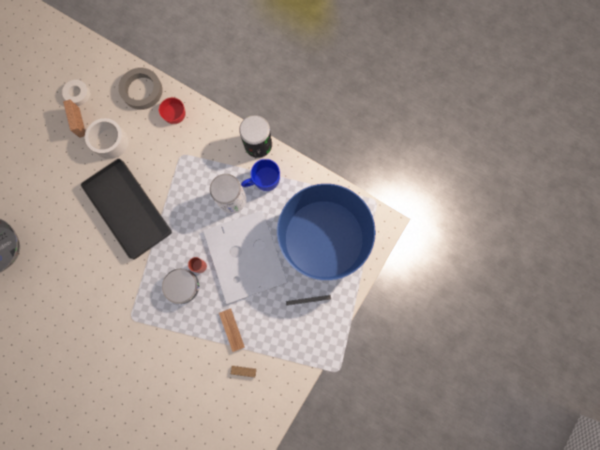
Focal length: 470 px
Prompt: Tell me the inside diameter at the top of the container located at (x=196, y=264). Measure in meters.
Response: Approximately 0.033 m

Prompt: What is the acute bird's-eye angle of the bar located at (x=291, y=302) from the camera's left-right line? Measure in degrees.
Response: Approximately 8°

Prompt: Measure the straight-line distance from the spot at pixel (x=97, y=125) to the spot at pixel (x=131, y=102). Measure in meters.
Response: Approximately 0.104 m

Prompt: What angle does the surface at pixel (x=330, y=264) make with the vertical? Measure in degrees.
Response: Approximately 90°

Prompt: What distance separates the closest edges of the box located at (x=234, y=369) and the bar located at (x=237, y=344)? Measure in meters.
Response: Approximately 0.031 m

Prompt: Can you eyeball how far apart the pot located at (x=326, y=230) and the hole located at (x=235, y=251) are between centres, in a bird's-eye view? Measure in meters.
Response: Approximately 0.223 m

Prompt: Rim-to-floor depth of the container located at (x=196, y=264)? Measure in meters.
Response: Approximately 0.047 m

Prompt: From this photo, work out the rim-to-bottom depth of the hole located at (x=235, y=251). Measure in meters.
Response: Approximately 0.004 m

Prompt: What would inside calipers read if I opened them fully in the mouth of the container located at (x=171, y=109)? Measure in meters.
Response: Approximately 0.063 m

